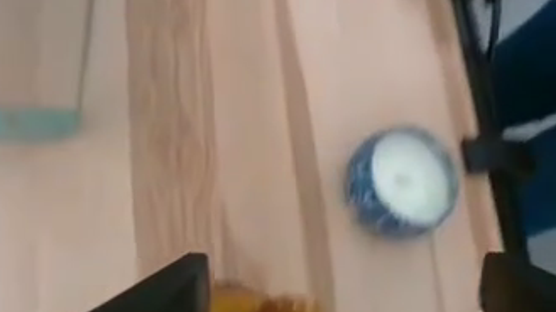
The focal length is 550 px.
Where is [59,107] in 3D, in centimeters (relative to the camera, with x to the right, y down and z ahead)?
(-11.8, -2.6, 30.2)

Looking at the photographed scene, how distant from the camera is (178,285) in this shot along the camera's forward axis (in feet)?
0.29

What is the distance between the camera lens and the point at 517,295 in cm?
8.8

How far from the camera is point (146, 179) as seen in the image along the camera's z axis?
1.002 ft

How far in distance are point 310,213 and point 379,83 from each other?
0.12 metres

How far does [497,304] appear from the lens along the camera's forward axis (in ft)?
0.31

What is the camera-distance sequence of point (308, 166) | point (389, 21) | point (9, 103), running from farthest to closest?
point (389, 21)
point (308, 166)
point (9, 103)

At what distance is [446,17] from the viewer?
44.7 cm

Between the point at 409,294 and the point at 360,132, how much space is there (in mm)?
113

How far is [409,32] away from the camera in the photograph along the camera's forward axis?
426 mm

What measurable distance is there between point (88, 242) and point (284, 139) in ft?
0.44

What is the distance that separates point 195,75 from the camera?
342 mm

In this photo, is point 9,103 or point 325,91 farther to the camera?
point 325,91

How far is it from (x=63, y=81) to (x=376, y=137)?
0.18 metres

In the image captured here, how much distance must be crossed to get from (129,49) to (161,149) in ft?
0.21

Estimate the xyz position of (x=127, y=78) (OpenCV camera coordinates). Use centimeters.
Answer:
(-8.7, -4.5, 32.4)

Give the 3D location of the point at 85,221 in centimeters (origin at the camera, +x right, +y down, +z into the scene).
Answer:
(-9.9, 3.4, 28.4)

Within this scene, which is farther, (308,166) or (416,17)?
(416,17)

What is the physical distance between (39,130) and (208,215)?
0.327 feet

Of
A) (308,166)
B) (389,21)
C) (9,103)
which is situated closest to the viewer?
(9,103)

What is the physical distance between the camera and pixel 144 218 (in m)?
0.30

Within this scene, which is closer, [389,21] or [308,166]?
[308,166]

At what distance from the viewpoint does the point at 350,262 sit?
0.33 meters
